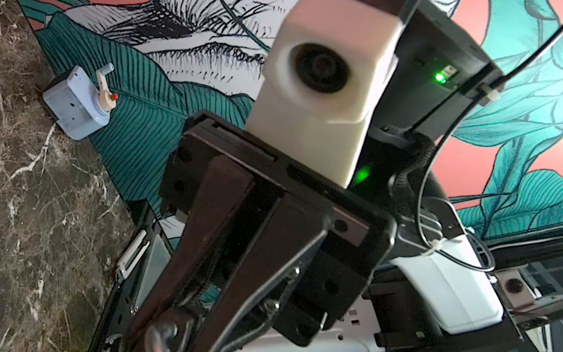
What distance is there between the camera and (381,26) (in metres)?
0.129

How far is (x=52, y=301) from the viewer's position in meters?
0.447

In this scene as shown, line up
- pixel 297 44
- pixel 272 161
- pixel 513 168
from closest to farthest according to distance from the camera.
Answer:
pixel 297 44 → pixel 272 161 → pixel 513 168

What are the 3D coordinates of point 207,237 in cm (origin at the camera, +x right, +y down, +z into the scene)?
(-2.8, 2.1, 15.1)

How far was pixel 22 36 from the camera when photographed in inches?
19.85

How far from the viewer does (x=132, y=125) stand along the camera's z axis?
0.695m

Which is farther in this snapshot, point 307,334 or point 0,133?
point 0,133

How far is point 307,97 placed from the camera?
0.144 meters

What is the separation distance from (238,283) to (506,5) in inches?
25.57

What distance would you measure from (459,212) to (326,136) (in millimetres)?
720

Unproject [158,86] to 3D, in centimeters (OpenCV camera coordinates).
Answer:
(-21.1, -14.4, 66.6)

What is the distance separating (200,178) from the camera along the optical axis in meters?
0.186

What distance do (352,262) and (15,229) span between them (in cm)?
39.8

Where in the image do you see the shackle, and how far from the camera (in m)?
(164,350), 0.094 m

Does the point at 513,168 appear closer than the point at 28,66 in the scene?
No

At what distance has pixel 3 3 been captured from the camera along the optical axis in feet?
1.565

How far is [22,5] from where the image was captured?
0.581 meters

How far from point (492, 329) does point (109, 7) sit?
24.06 inches
